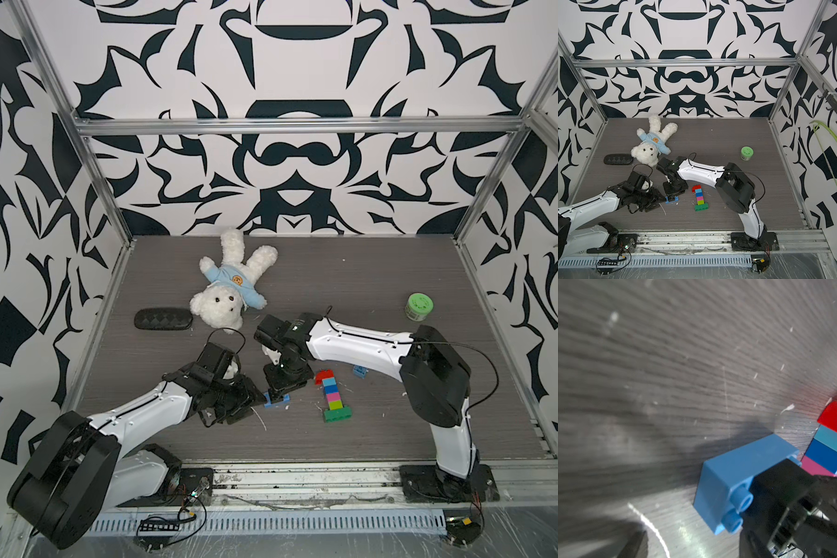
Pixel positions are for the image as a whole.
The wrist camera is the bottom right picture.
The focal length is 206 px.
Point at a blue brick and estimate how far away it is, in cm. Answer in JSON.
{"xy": [736, 479], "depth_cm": 9.2}
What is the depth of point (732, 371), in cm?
8.2
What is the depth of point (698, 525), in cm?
13.2
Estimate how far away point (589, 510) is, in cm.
7.0
